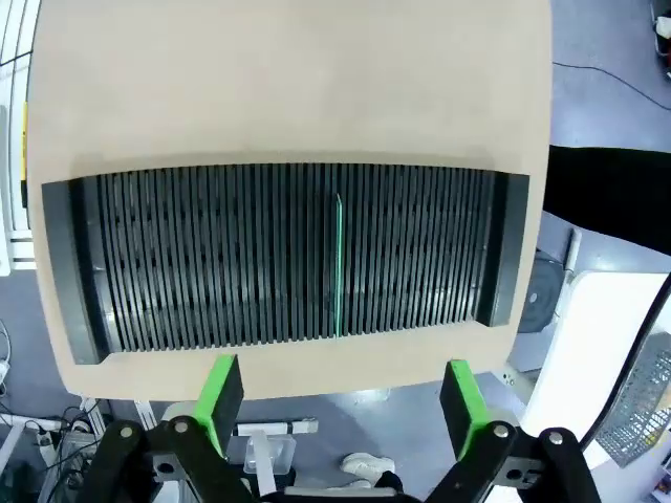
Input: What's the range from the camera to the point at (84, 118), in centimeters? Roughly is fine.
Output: 28
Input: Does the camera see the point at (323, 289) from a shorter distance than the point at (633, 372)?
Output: yes
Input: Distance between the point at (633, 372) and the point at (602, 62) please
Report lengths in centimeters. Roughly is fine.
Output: 166
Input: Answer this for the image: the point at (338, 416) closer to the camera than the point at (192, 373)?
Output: no
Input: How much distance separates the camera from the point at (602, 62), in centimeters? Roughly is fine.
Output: 139
